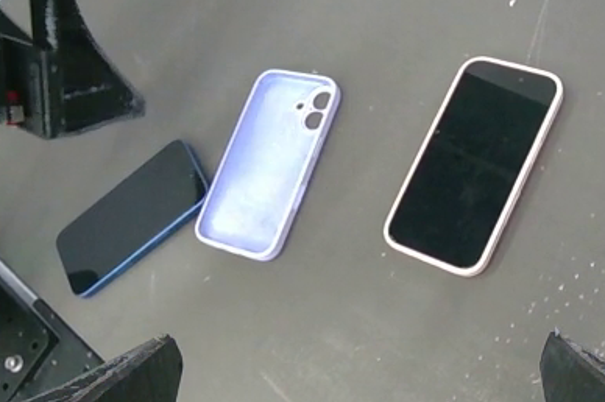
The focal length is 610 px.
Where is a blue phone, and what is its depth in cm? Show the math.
Pixel: (148, 206)
Edges: (65, 272), (198, 166)
Apparent span = √((198 - 65)² + (272 - 166)²) = 170 px
True span ≈ 14.7 cm
Depth = focal length × true span / apparent span = 610 × 14.7 / 170 = 52.7 cm
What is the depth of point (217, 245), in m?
0.47
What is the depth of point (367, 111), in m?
0.47
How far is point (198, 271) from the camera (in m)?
0.47
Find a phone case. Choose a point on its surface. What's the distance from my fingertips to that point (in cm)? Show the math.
Where the fingertips would meet: at (360, 350), depth ≈ 14.9 cm
Phone case: at (279, 133), depth ≈ 48.4 cm
Forward = object depth - fingertip depth = 48.4 - 14.9 = 33.5 cm
Right of the fingertips ≈ -7.2 cm
Down from the fingertips ≈ -12.6 cm
Straight-line distance = √(forward² + right² + down²) = √(33.5² + (-7.2)² + (-12.6)²) = 36.5 cm
